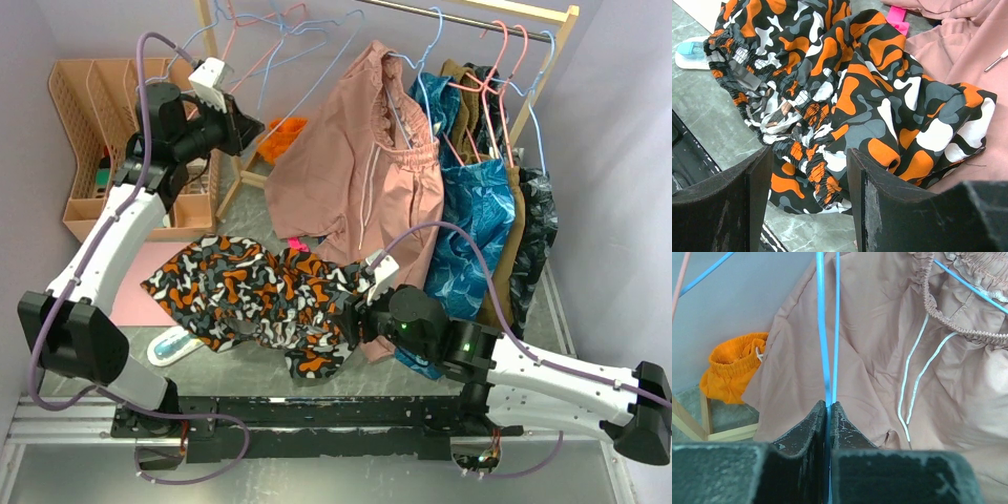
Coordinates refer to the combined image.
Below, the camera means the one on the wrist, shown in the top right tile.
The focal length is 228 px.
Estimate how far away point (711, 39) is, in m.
0.309
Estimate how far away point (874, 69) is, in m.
0.298
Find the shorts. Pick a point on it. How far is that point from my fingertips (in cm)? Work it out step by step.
Where the fingertips would meet: pixel (809, 153), depth ≈ 14.9 cm
Shorts: pixel (844, 79), depth ≈ 24.8 cm
Ahead = object depth - fingertip depth = 24.8 - 14.9 = 9.9 cm
Right of the fingertips ≈ 3.3 cm
Down from the fingertips ≈ -6.8 cm
Straight-line distance = sqrt(ahead^2 + right^2 + down^2) = sqrt(9.9^2 + 3.3^2 + (-6.8)^2) = 12.5 cm
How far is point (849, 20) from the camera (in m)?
0.304
